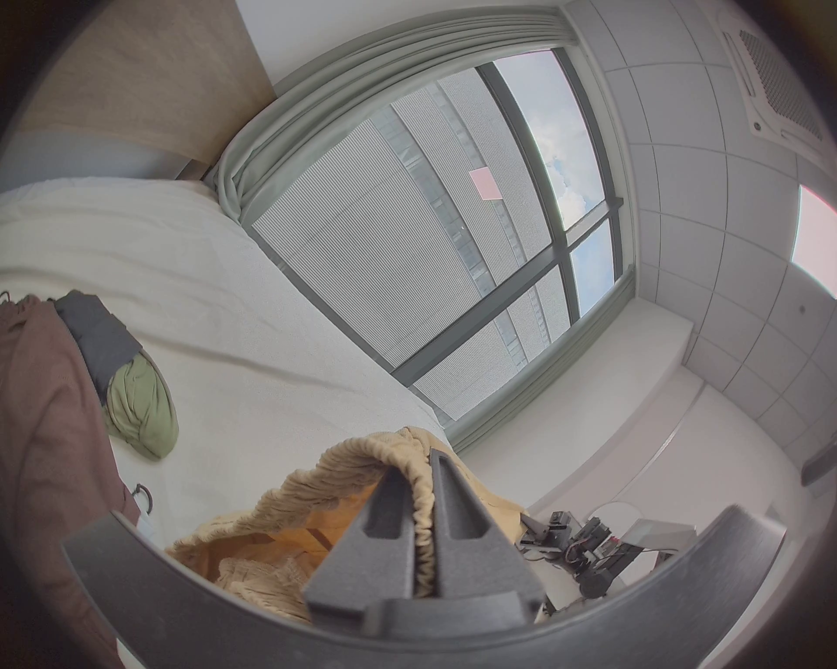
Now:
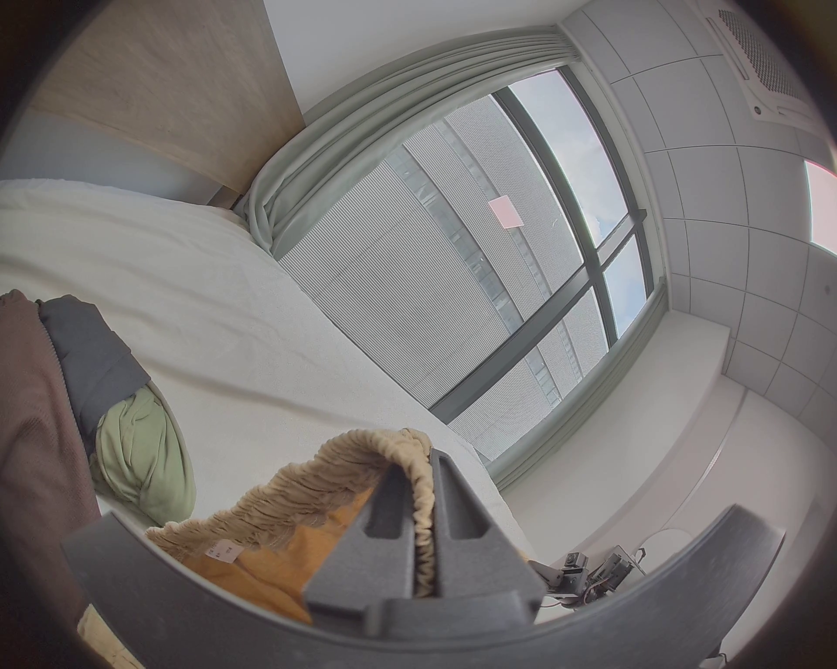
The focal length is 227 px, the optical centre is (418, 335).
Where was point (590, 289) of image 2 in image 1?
[555, 267]
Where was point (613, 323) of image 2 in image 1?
[576, 302]
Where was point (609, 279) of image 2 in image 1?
[575, 261]
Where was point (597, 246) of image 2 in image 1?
[567, 227]
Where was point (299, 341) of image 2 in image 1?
[264, 308]
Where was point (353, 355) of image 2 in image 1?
[318, 319]
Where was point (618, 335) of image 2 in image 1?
[581, 313]
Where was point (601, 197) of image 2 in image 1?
[581, 177]
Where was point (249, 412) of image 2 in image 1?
[218, 370]
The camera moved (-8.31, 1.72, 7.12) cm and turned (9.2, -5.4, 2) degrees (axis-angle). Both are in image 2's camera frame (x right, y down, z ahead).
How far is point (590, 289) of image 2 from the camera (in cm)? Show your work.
In image 1: (555, 267)
Lens distortion: too large to triangulate
Depth by eye ≈ 144.4 cm
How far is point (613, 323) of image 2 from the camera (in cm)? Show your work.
In image 1: (576, 302)
Lens distortion: too large to triangulate
Depth by eye ≈ 165.2 cm
